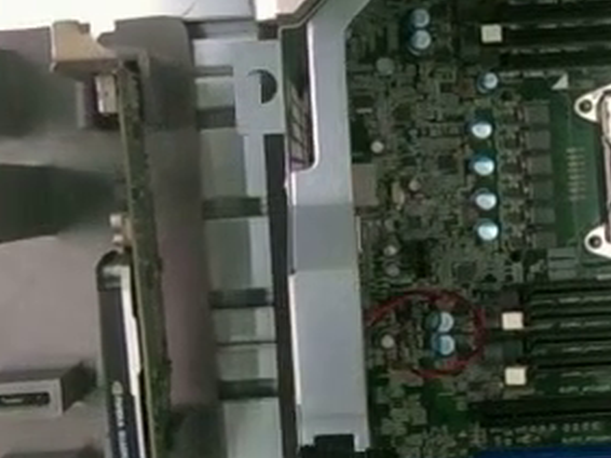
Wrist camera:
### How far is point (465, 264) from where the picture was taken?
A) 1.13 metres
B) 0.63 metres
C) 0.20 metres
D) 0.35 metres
D

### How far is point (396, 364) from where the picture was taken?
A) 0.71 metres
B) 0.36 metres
B

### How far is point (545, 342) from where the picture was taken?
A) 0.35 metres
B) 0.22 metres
A

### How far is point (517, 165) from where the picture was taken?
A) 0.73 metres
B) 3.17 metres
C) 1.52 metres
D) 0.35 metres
D

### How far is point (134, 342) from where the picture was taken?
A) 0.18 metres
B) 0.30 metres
B

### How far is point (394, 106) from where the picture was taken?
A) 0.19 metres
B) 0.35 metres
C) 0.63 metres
B

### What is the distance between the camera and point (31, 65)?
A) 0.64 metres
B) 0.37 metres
B

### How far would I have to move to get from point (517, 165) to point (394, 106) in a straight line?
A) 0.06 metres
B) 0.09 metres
A

